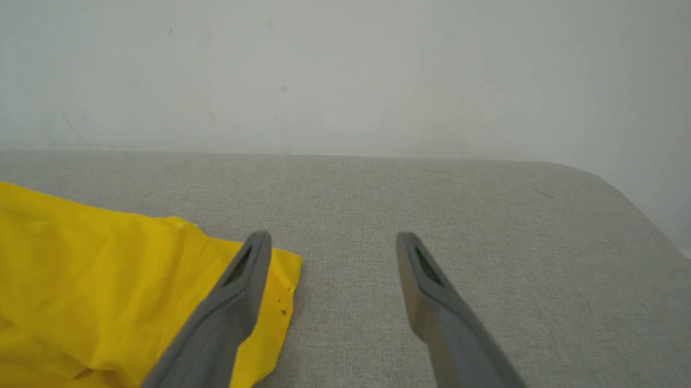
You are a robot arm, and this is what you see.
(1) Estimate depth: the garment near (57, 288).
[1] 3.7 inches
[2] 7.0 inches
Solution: [2] 7.0 inches
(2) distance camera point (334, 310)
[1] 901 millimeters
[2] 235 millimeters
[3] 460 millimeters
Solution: [2] 235 millimeters
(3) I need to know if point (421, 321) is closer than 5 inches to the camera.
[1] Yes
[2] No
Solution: [1] Yes
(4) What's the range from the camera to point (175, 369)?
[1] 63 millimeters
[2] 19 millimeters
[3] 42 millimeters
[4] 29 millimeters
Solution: [1] 63 millimeters
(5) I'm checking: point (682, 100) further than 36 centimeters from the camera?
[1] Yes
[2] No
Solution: [1] Yes
